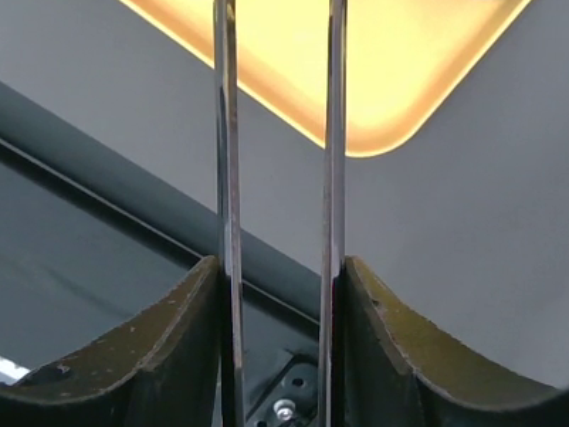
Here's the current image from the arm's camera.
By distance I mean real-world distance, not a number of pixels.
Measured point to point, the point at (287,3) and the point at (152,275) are 168 mm apart.
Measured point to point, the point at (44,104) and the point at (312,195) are 146 mm apart.
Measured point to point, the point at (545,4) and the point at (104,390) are 266 mm apart.
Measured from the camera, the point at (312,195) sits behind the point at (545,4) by 46 mm.
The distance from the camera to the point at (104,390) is 62 mm.
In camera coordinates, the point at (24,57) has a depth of 271 mm.
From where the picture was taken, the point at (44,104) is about 281 mm away.
